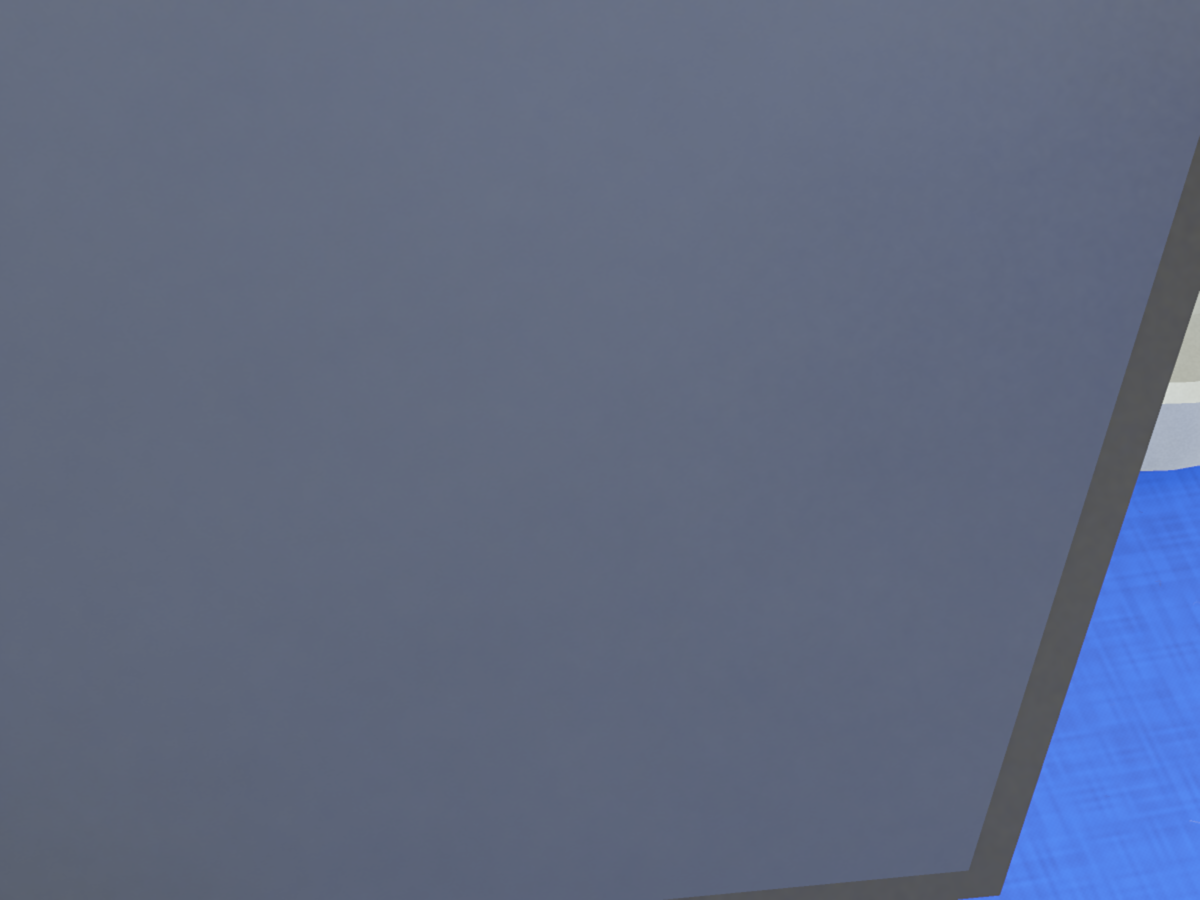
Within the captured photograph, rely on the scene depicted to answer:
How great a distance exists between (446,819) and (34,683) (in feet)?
0.296

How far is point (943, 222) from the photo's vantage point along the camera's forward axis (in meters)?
0.491

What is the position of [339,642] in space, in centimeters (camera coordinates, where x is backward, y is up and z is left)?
(-54.1, -3.3, 4.5)

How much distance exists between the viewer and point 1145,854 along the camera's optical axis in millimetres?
777

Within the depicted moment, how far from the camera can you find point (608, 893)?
24.12 inches

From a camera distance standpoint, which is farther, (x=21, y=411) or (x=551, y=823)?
(x=551, y=823)

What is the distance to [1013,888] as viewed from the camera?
76.5cm

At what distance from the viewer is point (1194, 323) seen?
86.0 centimetres

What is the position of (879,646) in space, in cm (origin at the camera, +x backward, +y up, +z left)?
(-56.9, -3.6, -5.1)

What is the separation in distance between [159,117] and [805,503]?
14.5cm

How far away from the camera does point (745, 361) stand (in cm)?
50.6

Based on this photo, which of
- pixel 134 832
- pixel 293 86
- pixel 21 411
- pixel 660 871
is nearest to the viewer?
pixel 293 86

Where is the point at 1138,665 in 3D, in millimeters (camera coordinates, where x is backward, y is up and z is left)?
(-819, -57, -142)

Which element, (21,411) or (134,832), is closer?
(21,411)

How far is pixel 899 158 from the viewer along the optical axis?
0.479m

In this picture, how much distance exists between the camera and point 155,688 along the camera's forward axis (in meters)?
0.541

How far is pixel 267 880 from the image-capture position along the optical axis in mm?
589

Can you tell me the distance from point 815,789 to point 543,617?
8.3 cm

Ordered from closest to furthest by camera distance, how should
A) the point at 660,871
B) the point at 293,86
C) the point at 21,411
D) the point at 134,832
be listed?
the point at 293,86 → the point at 21,411 → the point at 134,832 → the point at 660,871

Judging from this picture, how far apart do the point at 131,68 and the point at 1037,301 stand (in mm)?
157

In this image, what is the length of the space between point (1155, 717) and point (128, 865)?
1.072 ft

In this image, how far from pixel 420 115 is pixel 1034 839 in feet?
1.241

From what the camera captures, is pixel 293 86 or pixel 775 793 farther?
pixel 775 793
